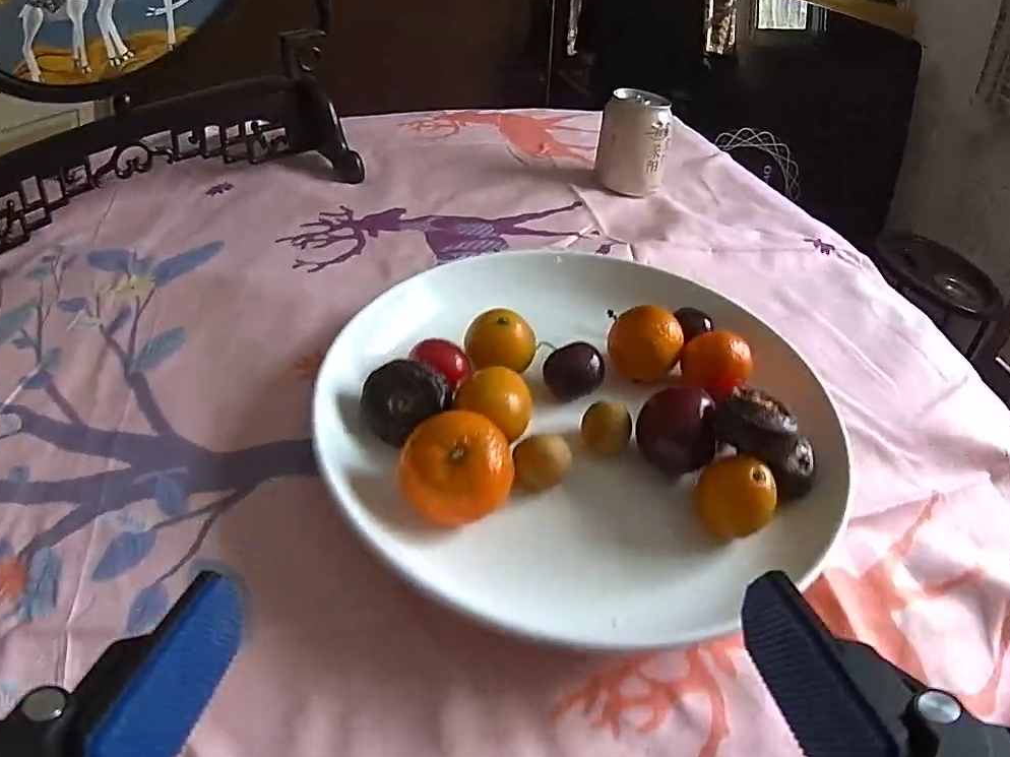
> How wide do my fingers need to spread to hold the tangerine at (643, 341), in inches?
1.5 in wide.
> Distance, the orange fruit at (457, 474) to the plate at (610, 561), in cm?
About 7.3 cm apart.
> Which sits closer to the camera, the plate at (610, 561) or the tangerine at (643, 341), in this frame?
The plate is closer to the camera.
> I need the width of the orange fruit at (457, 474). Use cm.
It's about 4.4 cm across.
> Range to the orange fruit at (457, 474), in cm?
Close to 23.4 cm.
